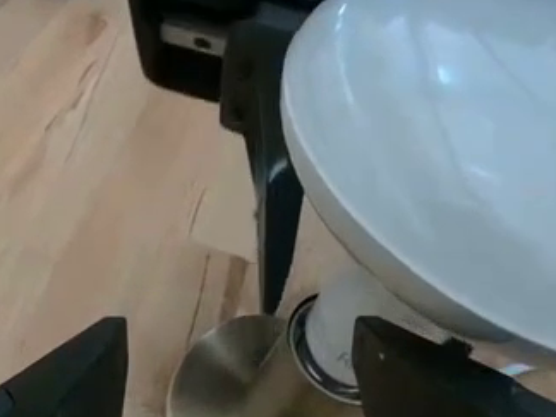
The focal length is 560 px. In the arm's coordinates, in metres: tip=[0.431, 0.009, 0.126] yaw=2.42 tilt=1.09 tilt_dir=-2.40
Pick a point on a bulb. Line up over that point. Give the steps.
Bulb: at (517, 158)
Where the gripper would land: (246, 346)
Error right in the picture ~ 0.026 m
Error up in the picture ~ 0.003 m
Picture right, in the arm's axes = (cos(yaw), sin(yaw)) = (cos(2.42), sin(2.42)) = (-0.751, 0.661)
Picture up, in the arm's axes = (-sin(yaw), cos(yaw)) = (-0.661, -0.751)
Move = error right * picture right + error up * picture up = 0.026 * (-0.751, 0.661) + 0.003 * (-0.661, -0.751) = (-0.022, 0.015) m
Target = tip + move = (0.431, 0.009) + (-0.022, 0.015) = (0.409, 0.024) m
Length of the move = sqrt((-0.022)**2 + 0.015**2) = 0.027 m
Lined up before moving (within 0.02 m)? 0.027 >= 0.02, so no
